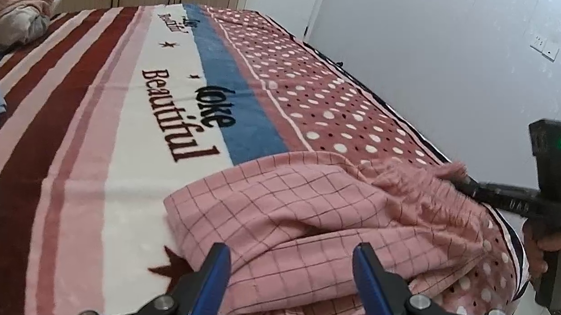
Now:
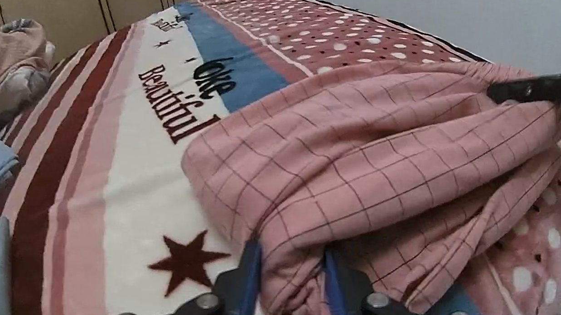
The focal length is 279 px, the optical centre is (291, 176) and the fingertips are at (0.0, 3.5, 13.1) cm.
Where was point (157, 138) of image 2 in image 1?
[159, 149]
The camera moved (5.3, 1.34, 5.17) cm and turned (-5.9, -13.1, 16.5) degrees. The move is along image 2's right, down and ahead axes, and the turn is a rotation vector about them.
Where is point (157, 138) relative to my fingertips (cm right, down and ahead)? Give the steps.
In image 1: (159, 149)
Lens distortion: large, but it has little effect on this depth
Corrected for the turn = (159, 149) rotated by (5.9, 13.1, -16.5) degrees = (223, 151)
Shift in x = 223 - 157 = 66 px
Pixels from centre = 223 - 291 = -68 px
Depth = (focal length · move right - pixels from centre · move ahead) / shift = (279 · 5.3 - (-68) · 5.17) / 66 = (1478.7 - (-351.56)) / 66 = 1830.26 / 66 = 27.7 cm
Right of the camera ≈ -14.6 cm
Down from the camera ≈ -4.2 cm
From the fingertips = (right, down, depth) - fingertips = (-14.6, -4.2, 27.7) - (0.0, 3.5, 13.1) = (-14.6, -7.7, 14.6) cm
Between the fingers? no
